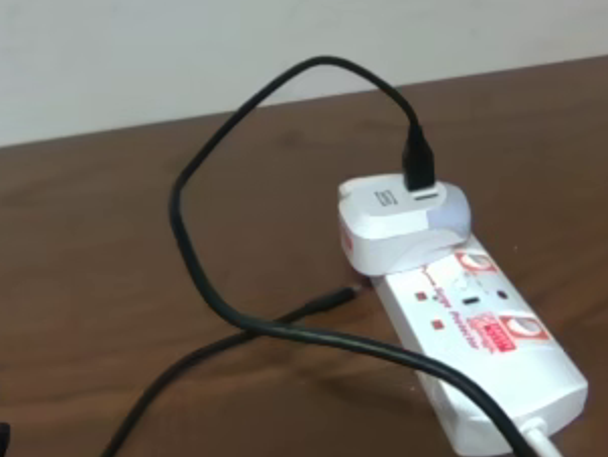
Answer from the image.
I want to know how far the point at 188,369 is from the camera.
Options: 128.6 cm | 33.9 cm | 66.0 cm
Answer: 33.9 cm
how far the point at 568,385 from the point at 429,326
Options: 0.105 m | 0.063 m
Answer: 0.063 m
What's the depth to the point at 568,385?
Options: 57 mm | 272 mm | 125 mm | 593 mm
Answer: 272 mm
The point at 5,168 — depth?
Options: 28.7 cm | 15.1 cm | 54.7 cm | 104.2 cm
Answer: 54.7 cm
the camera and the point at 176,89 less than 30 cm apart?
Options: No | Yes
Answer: No
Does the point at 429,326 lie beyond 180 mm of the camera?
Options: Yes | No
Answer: Yes
